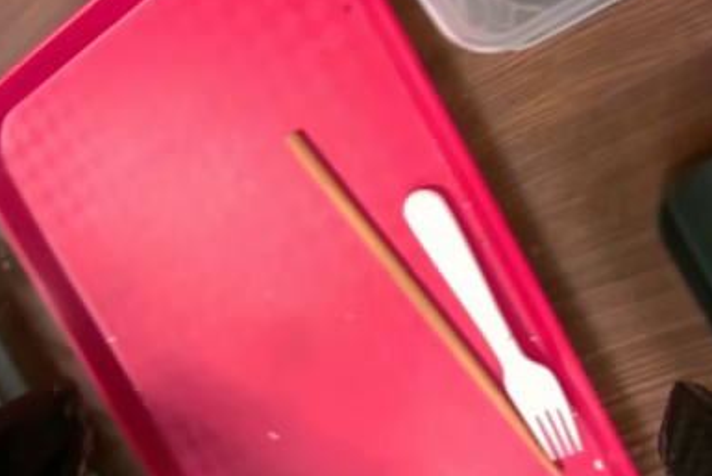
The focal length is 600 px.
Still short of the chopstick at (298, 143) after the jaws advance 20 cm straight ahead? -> Yes
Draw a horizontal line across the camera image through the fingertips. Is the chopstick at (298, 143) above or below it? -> Above
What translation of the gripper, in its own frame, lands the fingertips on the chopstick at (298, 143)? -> Left by 0.042 m; down by 0.043 m; forward by 0.238 m
